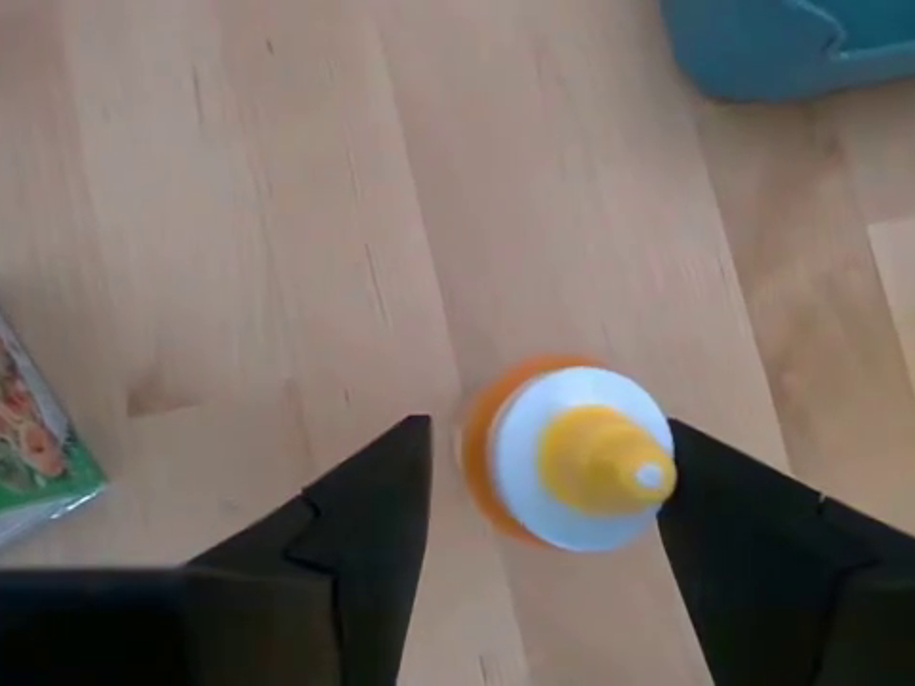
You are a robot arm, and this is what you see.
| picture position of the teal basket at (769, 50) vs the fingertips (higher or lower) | Higher. |
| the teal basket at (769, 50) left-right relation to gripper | Right. |
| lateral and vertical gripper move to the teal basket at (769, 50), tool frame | Right by 63 mm; up by 70 mm. |
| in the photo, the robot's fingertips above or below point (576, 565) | Above. |
